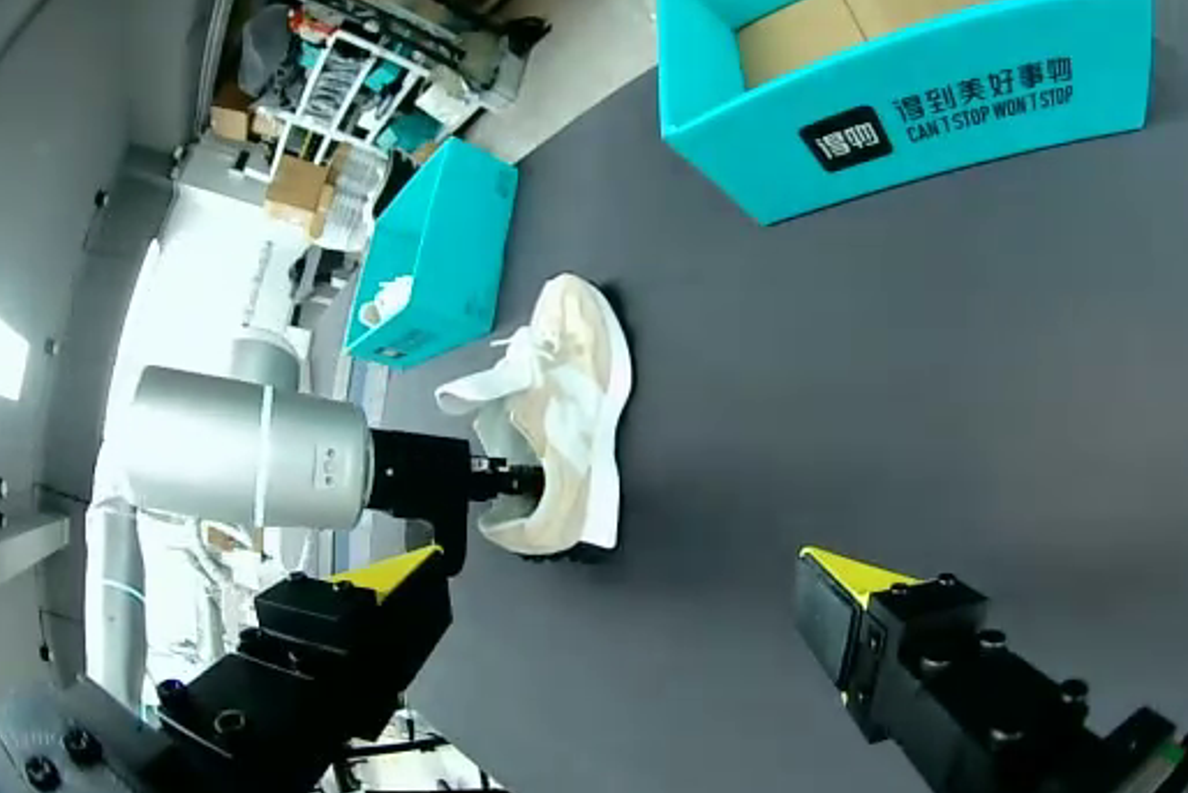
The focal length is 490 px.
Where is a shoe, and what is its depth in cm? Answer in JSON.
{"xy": [548, 405], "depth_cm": 42.5}
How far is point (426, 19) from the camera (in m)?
2.448
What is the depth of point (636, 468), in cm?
44.5
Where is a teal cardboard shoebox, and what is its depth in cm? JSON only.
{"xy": [860, 19], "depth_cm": 34.6}
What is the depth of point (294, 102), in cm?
278.4
